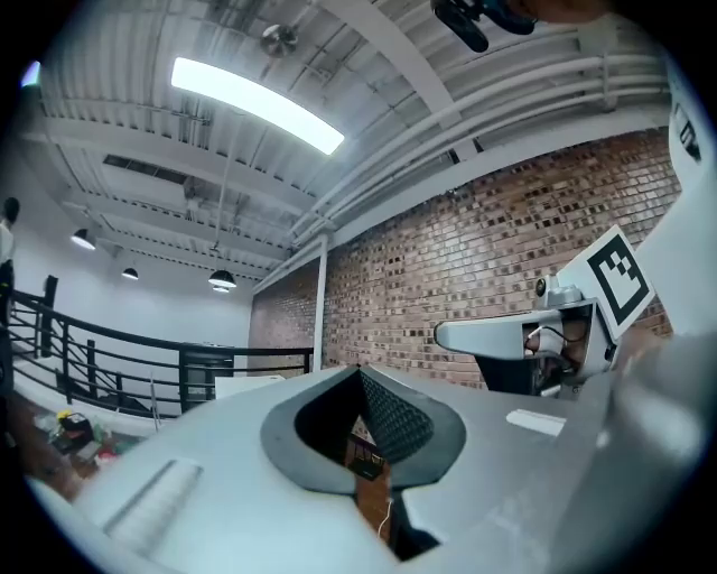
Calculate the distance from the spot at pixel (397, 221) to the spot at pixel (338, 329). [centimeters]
137.2 centimeters
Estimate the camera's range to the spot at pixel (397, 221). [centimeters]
166.2 centimeters
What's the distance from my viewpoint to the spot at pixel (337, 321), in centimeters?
200.9 centimeters
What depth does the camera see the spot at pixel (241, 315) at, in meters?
5.441 meters
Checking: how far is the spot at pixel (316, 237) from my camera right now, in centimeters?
287.6 centimeters
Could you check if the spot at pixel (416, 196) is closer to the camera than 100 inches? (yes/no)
Yes
